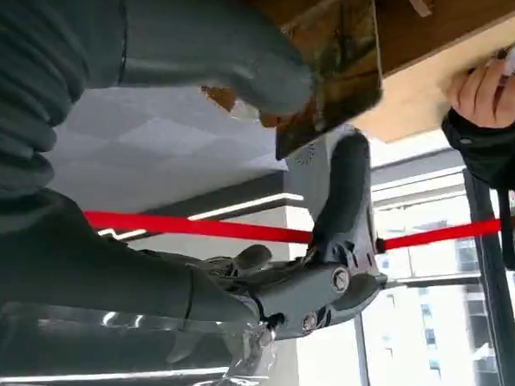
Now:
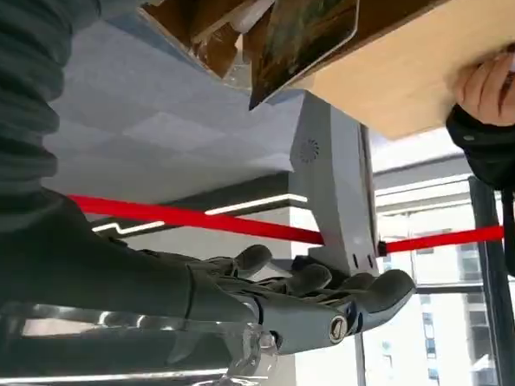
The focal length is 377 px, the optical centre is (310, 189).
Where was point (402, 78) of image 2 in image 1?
[398, 85]
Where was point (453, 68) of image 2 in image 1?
[445, 74]
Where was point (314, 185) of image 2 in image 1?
[310, 185]
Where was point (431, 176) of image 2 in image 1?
[425, 169]
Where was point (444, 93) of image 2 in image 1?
[438, 98]
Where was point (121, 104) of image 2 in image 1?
[112, 111]
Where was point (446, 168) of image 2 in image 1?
[441, 161]
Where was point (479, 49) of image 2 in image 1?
[473, 56]
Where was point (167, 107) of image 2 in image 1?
[159, 111]
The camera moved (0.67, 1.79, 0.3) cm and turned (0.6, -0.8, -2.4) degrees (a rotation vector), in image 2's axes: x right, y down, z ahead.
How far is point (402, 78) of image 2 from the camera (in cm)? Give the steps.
Match in image 1: (398, 85)
Lens distortion: small
With the camera's turn undone = (398, 85) rotated by (-0.6, 0.8, 2.4) degrees = (408, 93)
Shift in y = 93 − 78 = 15 px
Pixels from centre = 93 − 189 = -96 px
Depth = (focal length × move down − pixels from centre × move ahead) / shift = (377 × 1.79 − (-96) × 0.3) / 15 = (674.83 − (-28.8)) / 15 = 703.63 / 15 = 46.9 cm
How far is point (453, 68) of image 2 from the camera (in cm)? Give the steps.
Match in image 1: (445, 74)
Lens distortion: small
With the camera's turn undone = (445, 74) rotated by (-0.6, 0.8, 2.4) degrees = (455, 84)
Shift in y = 84 − 68 = 16 px
Pixels from centre = 84 − 189 = -105 px
Depth = (focal length × move down − pixels from centre × move ahead) / shift = (377 × 1.79 − (-105) × 0.3) / 16 = (674.83 − (-31.5)) / 16 = 706.33 / 16 = 44.1 cm
